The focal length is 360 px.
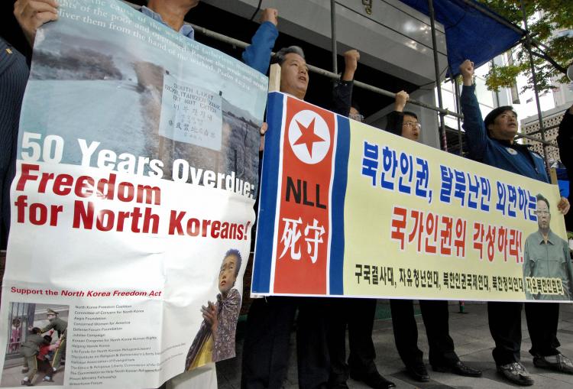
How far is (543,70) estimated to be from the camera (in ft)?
24.8

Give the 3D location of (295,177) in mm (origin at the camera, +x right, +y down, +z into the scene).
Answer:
(37, -70, 1500)

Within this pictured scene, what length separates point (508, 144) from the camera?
286 centimetres

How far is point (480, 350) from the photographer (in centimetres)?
318

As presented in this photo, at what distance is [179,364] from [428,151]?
1.69 m

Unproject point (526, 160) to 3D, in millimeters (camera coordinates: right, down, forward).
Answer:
(1894, -266, 2832)

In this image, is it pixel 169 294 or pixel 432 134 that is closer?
pixel 169 294

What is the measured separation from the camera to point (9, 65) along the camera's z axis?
1.22 metres

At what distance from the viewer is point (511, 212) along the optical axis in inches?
95.3

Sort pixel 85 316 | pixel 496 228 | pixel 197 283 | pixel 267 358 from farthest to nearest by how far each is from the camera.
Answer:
pixel 496 228, pixel 267 358, pixel 197 283, pixel 85 316

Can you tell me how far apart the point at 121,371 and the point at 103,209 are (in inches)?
17.6

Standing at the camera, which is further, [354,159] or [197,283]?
[354,159]

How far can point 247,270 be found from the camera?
197 centimetres

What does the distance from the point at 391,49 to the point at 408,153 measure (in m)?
3.56

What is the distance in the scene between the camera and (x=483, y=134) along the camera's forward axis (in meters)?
2.59

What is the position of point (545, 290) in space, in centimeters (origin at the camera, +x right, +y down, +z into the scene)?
(177, 66, 246)

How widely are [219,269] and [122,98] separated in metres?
0.63

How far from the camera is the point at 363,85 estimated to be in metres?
2.50

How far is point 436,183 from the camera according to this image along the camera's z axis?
6.68ft

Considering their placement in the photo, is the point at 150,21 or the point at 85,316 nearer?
the point at 85,316

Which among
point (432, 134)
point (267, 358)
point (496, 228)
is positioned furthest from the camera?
point (432, 134)

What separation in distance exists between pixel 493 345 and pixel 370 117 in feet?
12.7

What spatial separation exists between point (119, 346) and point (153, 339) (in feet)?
0.29
